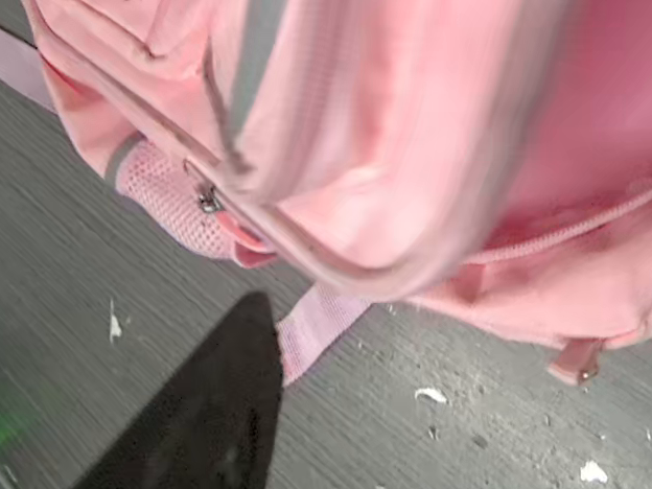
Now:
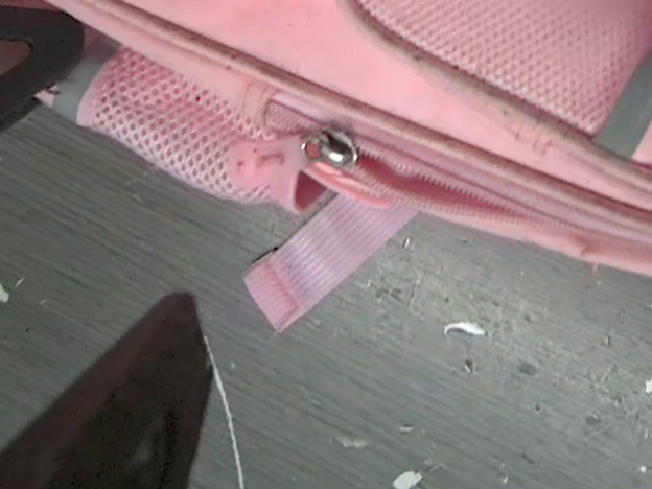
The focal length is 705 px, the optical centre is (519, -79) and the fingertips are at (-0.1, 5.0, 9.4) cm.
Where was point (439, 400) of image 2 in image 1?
[407, 463]
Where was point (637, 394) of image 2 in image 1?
[573, 480]
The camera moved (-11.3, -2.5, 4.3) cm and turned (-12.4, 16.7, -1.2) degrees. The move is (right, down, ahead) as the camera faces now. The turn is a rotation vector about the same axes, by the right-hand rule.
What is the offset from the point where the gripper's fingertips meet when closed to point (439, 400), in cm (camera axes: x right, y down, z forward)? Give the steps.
Same point in image 1: (407, 463)
Lens distortion: small
With the camera's turn undone = (407, 463) rotated by (12.4, -16.7, 1.2) degrees = (200, 282)
Parallax in x = 200 - 439 = -239 px
Pixels from centre = 200 - 519 = -319 px
Depth = (focal length × move right - pixels from centre × move ahead) / parallax = (705 × (-11.3) - (-319) × 4.3) / (-239) = (-7966.5 - (-1371.7)) / (-239) = -6594.8 / (-239) = 27.6 cm
Right of the camera ≈ -3.1 cm
Down from the camera ≈ 17.6 cm
From the fingertips = (right, down, depth) - fingertips = (-3.1, 17.6, 27.6) - (-0.1, 5.0, 9.4) = (-3.0, 12.6, 18.2) cm
Between the fingers? no
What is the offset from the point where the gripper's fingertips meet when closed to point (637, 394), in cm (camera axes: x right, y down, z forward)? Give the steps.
Same point in image 1: (573, 480)
Lens distortion: small
With the camera's turn undone = (573, 480) rotated by (12.4, -16.7, 1.2) degrees = (362, 272)
Parallax in x = 362 - 637 = -275 px
Pixels from centre = 362 - 519 = -157 px
Depth = (focal length × move right - pixels from centre × move ahead) / parallax = (705 × (-11.3) - (-157) × 4.3) / (-275) = (-7966.5 - (-675.1)) / (-275) = -7291.4 / (-275) = 26.5 cm
Right of the camera ≈ 4.5 cm
Down from the camera ≈ 16.7 cm
From the fingertips = (right, down, depth) - fingertips = (4.5, 16.7, 26.5) - (-0.1, 5.0, 9.4) = (4.6, 11.7, 17.1) cm
Between the fingers? no
